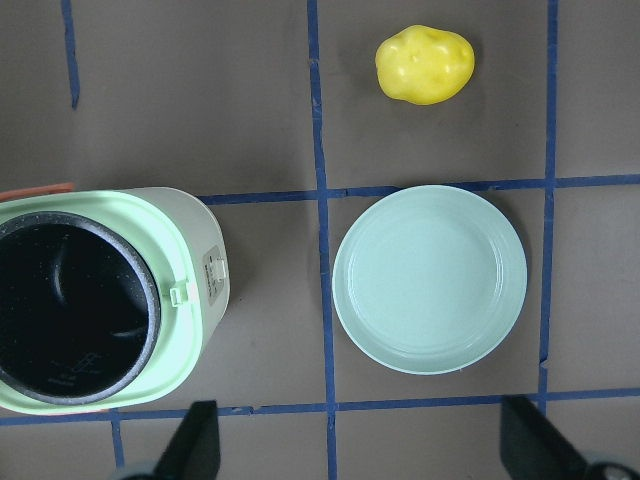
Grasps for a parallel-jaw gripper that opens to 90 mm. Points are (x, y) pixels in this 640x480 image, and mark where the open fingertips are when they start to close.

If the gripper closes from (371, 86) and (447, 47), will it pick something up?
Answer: No

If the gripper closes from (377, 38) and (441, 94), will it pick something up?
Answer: No

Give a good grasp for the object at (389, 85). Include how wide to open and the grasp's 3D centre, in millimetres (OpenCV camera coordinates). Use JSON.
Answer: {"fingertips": [[413, 116], [430, 21]], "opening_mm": 90, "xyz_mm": [93, -163, 450]}

